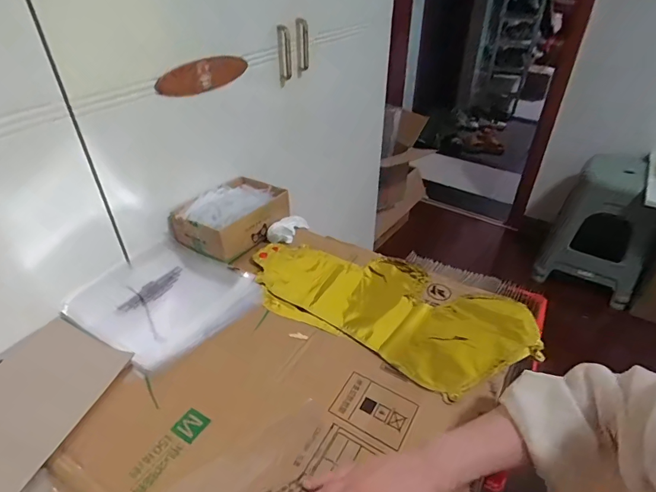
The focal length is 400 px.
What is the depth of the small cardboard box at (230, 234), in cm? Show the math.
Edge pixels: (179, 243), (288, 191)
Real span ≈ 22.5 cm
Span in pixels = sqrt((288 - 179)^2 + (243 - 191)^2) = 121 px
Distance = focal length * real span / span in pixels = 400 * 22.5 / 121 = 74.4 cm
